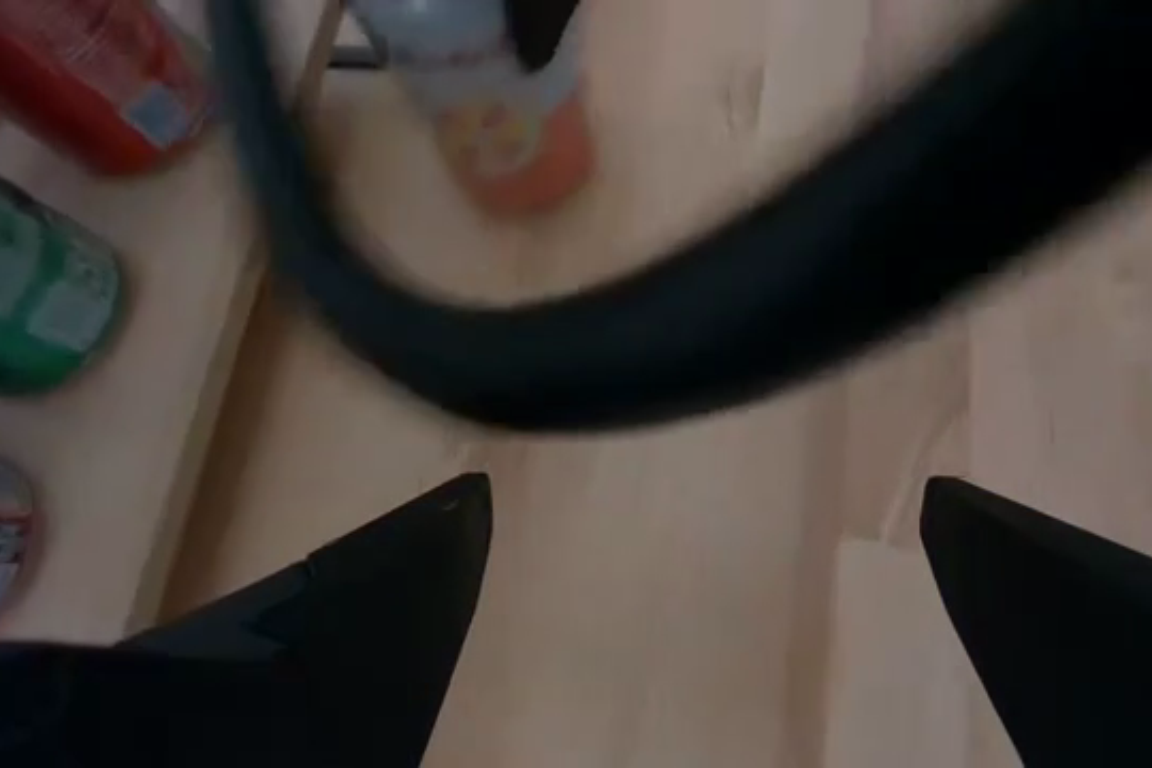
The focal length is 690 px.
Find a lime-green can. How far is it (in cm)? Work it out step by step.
Position in the image: (41, 267)
Endpoints: (43, 205), (43, 391)
Apparent size = 391 - 205 = 186 px
Real size ≈ 5.9 cm
Distance from the camera = focal length × real size / apparent size = 690 × 5.9 / 186 = 21.9 cm
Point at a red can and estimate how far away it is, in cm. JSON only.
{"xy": [80, 65], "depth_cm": 20.9}
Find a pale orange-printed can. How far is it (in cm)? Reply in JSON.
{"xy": [506, 107], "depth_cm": 23.3}
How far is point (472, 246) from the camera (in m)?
0.290
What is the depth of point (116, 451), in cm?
22.3
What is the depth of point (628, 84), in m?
0.311
